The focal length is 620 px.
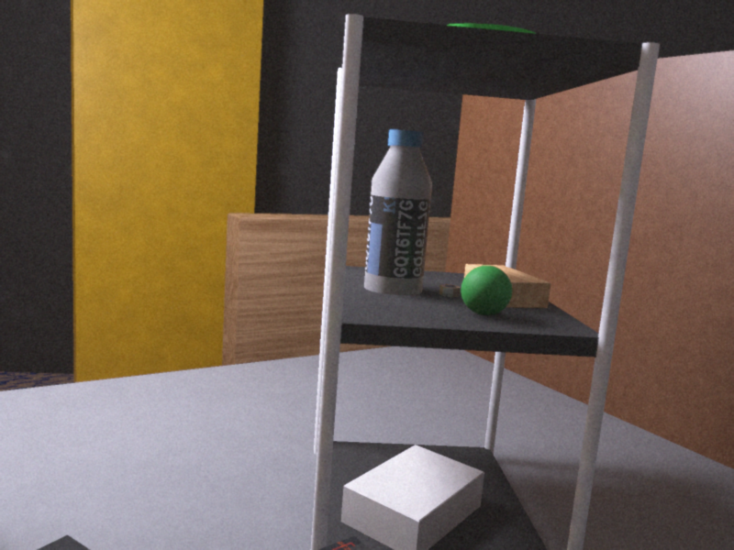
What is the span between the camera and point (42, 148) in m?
2.385

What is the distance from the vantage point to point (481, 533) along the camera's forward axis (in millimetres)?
553

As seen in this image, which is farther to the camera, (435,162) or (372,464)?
(435,162)

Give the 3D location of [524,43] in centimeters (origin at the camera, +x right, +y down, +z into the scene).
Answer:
(10.4, -15.3, 41.0)

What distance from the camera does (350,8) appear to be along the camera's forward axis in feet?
7.921

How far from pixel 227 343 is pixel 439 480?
962 millimetres

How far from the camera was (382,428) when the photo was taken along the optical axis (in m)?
0.790

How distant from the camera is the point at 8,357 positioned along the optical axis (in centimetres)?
251.8

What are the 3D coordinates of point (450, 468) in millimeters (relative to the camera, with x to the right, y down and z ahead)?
(80, 184, 591)

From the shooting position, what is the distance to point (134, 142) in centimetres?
177.9

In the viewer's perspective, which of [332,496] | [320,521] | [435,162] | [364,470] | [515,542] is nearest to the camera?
[320,521]

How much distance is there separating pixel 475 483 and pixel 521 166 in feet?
1.074

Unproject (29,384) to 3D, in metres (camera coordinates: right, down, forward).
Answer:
(-1.310, 0.426, 2.417)

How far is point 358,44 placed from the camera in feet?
1.309

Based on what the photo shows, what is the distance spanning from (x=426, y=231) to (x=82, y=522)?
0.398 meters

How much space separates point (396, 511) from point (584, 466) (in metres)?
0.155

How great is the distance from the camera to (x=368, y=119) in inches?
98.45

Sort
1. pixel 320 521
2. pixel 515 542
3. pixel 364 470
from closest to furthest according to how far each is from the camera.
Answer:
pixel 320 521, pixel 515 542, pixel 364 470

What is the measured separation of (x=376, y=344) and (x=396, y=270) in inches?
4.48

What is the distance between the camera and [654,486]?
695 millimetres

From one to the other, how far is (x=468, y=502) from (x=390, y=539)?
0.091 m

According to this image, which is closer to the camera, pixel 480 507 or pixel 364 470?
pixel 480 507
